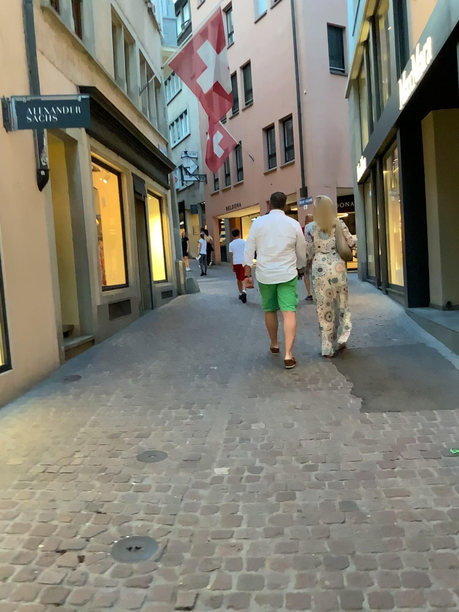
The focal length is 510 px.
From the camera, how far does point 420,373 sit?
4.44 meters

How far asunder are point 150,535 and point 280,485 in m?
0.74

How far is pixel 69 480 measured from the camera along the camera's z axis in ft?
9.61

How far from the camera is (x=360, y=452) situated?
302 cm

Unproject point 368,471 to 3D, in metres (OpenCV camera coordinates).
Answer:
(0.76, 0.93, 2.76)

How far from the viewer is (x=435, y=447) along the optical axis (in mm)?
2969

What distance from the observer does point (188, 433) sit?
3580 millimetres

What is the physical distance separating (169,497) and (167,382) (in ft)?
7.40

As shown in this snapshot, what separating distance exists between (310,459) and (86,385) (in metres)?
2.73

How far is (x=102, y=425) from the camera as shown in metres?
3.82

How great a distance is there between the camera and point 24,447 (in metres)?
3.49

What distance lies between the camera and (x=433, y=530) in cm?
217

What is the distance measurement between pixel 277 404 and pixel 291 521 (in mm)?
1720

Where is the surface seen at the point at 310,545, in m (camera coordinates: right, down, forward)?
(0.35, 1.05, 2.16)

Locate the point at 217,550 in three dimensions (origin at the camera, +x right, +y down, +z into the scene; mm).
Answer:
(-47, 1088, 2205)

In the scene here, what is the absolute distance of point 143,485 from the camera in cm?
283
